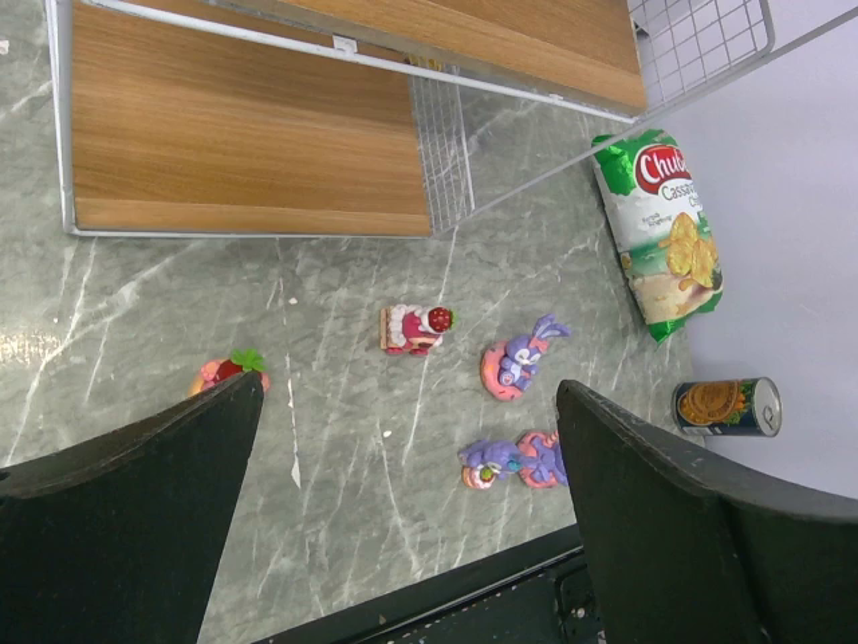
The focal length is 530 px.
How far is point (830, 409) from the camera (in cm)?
66.1
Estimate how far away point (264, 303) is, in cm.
42.5
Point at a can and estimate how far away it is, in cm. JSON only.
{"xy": [725, 408], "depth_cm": 65.7}
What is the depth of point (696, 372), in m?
0.774
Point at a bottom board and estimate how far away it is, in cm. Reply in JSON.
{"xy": [243, 134], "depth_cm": 42.2}
